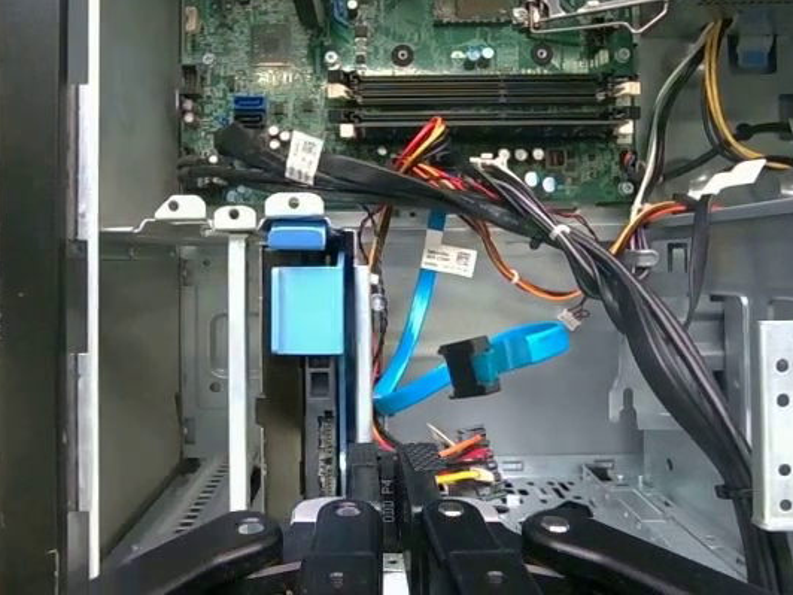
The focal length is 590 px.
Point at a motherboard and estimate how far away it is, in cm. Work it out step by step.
Position in the image: (356, 9)
Opposite edges: (182, 41), (634, 41)
Apparent size = 634 - 182 = 452 px
Physical size ≈ 24.4 cm
Distance from the camera = focal length × physical size / apparent size = 590 × 24.4 / 452 = 31.8 cm
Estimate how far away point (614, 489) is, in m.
0.304
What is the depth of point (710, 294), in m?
0.249
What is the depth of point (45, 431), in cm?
16.0
